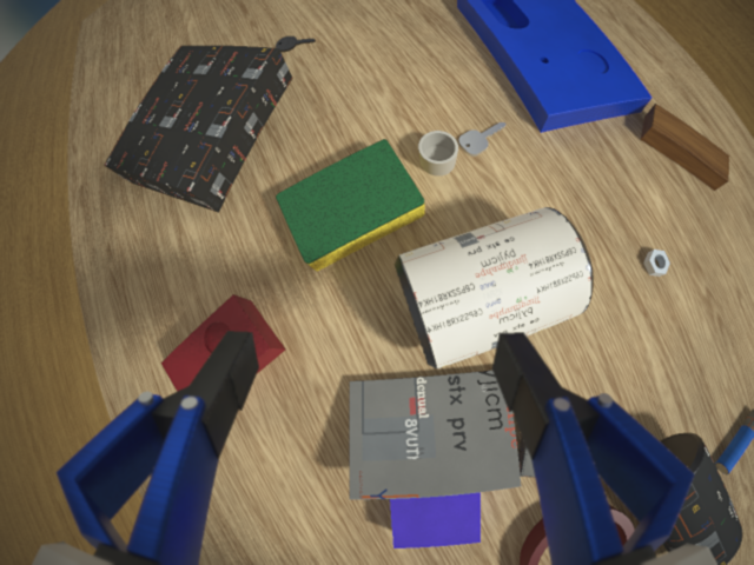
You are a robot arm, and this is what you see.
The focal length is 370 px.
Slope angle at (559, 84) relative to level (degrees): 0
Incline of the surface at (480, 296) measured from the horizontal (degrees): 11
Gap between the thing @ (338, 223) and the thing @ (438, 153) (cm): 1.8
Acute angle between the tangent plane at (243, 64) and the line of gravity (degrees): 90
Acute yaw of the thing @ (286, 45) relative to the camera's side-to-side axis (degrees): 14
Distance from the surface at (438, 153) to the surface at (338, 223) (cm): 10.3
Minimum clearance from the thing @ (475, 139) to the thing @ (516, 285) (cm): 7.7
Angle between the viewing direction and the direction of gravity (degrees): 13
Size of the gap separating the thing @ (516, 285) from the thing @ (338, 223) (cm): 3.0
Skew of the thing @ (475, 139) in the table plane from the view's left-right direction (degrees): 34
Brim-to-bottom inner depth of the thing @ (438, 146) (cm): 1.8
